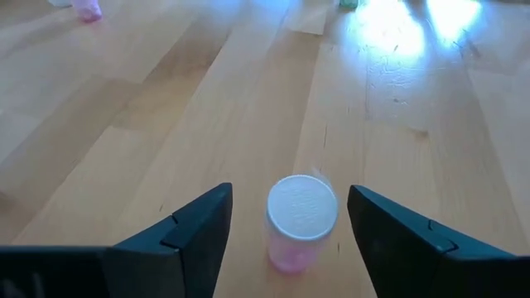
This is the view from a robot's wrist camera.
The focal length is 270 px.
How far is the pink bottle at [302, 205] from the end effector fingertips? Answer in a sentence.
The separation between the fingertips and the pink bottle at [302, 205] measures 1.3 centimeters.
